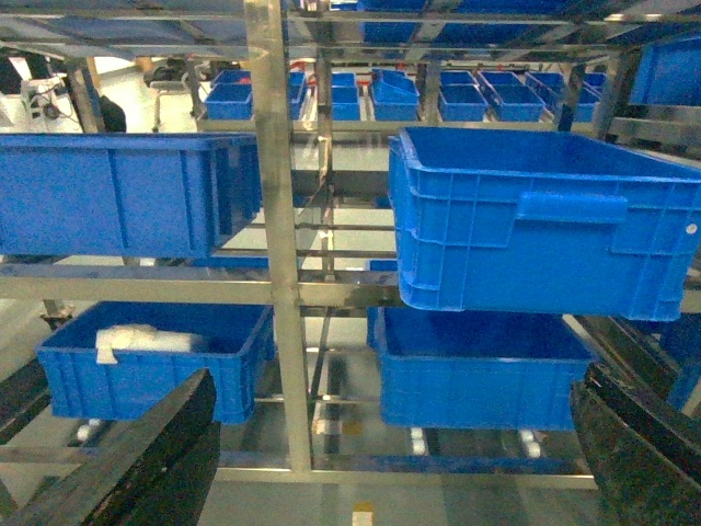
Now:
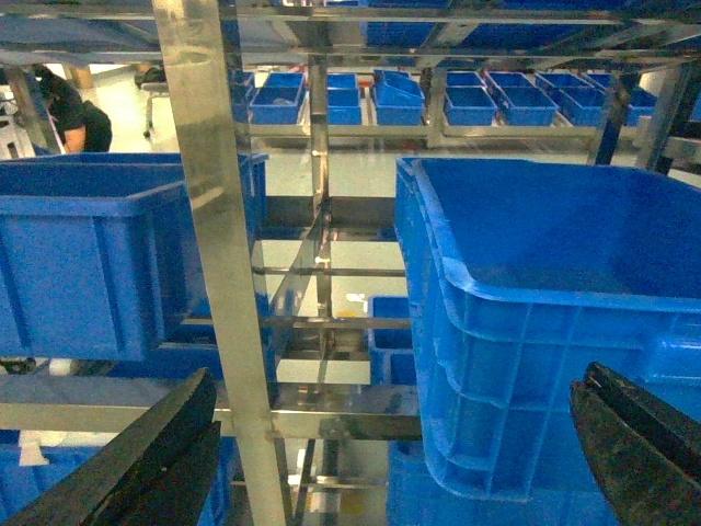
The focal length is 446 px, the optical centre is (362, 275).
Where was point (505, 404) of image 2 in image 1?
[443, 241]
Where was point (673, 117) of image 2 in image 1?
[615, 101]
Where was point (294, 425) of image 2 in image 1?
[313, 294]
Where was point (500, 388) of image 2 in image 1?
[440, 231]
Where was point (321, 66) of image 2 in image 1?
[326, 59]
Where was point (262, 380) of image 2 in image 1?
[293, 259]
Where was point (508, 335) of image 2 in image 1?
[442, 195]
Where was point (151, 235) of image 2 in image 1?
[213, 168]
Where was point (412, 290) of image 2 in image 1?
[396, 213]
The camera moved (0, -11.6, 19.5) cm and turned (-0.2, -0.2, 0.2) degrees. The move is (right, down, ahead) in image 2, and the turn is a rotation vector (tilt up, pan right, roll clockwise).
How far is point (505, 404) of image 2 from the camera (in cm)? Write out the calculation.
Match in image 1: (443, 241)
Lens distortion: small
With the camera's turn undone = (443, 241) rotated by (0.2, 0.2, -0.2) degrees = (445, 239)
Shift in y = 239 − 404 = -165 px
Pixels from centre = 239 − 275 = -36 px
Depth = (focal length × move down − pixels from centre × move ahead) / shift = (446 × (-11.6) − (-36) × 19.5) / (-165) = (-5173.6 − (-702)) / (-165) = -4471.6 / (-165) = 27.1 cm
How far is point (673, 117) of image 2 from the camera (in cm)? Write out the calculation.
Match in image 1: (615, 101)
Lens distortion: small
With the camera's turn undone = (615, 101) rotated by (0.2, 0.2, -0.2) degrees = (617, 98)
Shift in x = 617 − 673 = -56 px
Pixels from centre = 617 − 362 = 255 px
Depth = (focal length × move right − pixels from centre × move ahead) / shift = (446 × 0 − 255 × 19.5) / (-56) = (0 − 4972.5) / (-56) = -4972.5 / (-56) = 88.8 cm
